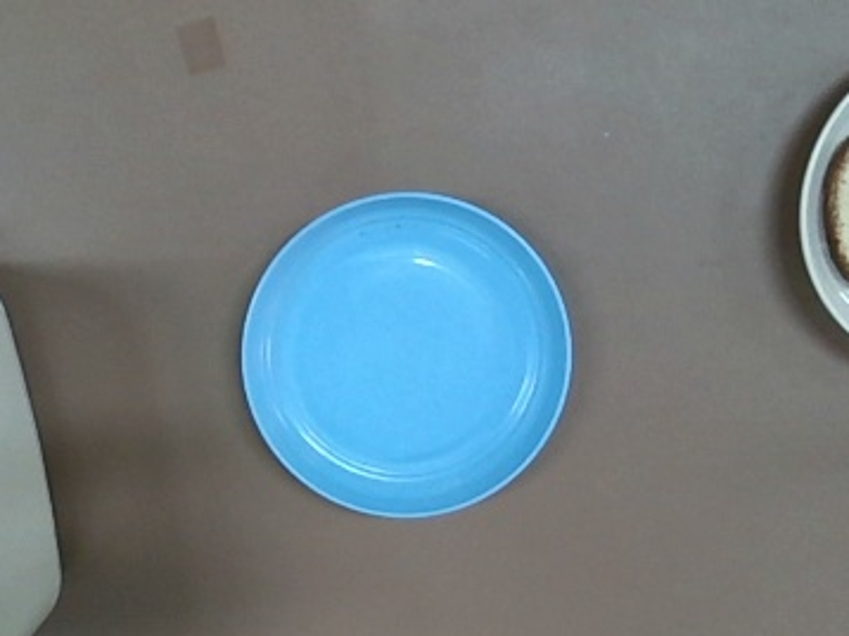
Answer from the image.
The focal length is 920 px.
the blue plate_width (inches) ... 7.9
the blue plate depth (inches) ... 22.6
